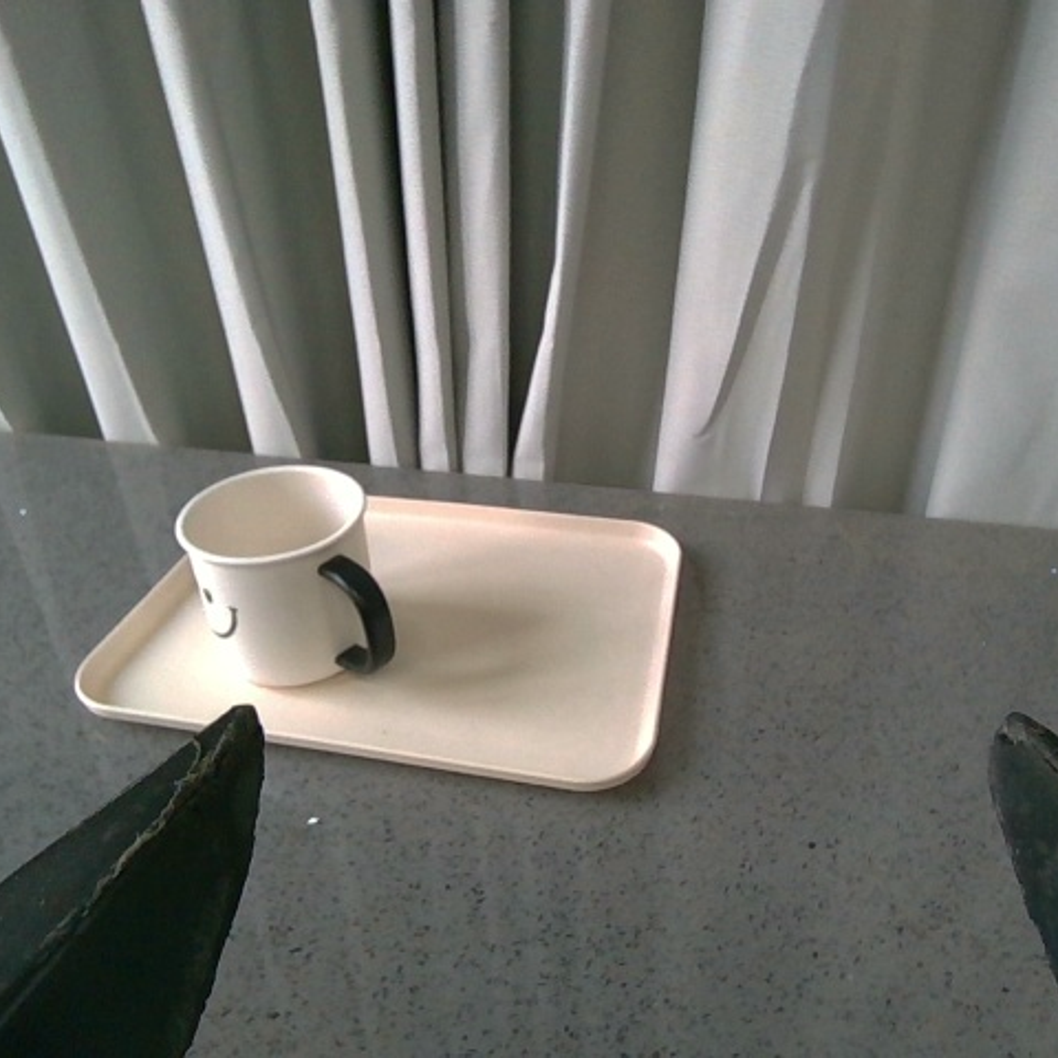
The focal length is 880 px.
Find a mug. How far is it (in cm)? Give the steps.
Location: (274, 527)
Edge pixels: (261, 471), (307, 682)
Apparent size = √((307 - 261)² + (682 - 471)²) = 216 px
Physical size ≈ 12.0 cm
Distance = focal length × physical size / apparent size = 880 × 12.0 / 216 = 48.9 cm
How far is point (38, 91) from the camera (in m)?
0.559
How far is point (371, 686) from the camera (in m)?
0.462
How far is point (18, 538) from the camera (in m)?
0.599
